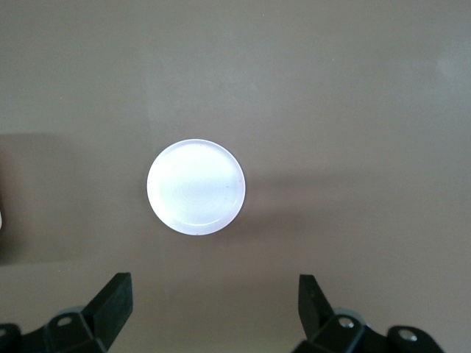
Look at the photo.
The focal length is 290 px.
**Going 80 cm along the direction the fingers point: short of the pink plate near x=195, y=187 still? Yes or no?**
No

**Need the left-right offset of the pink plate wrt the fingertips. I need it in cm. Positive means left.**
6.7

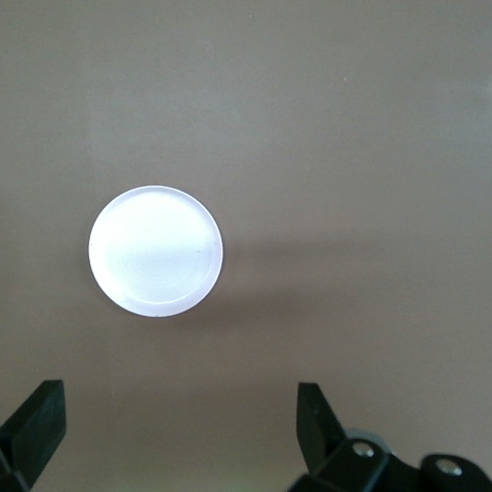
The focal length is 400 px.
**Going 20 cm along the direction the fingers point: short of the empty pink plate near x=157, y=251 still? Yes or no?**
Yes

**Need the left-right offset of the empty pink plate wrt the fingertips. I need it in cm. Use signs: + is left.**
6.2

